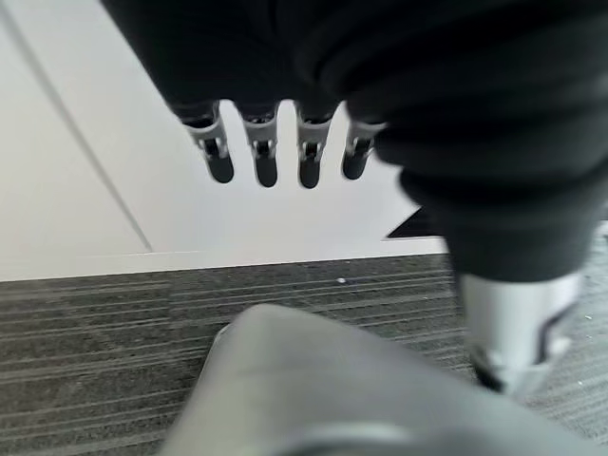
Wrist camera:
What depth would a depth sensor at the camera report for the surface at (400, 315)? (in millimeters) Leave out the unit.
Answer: 631
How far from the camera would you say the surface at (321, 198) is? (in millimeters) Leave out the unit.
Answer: 395
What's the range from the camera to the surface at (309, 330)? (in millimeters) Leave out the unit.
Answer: 140
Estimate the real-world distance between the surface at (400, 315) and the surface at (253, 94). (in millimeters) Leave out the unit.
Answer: 622
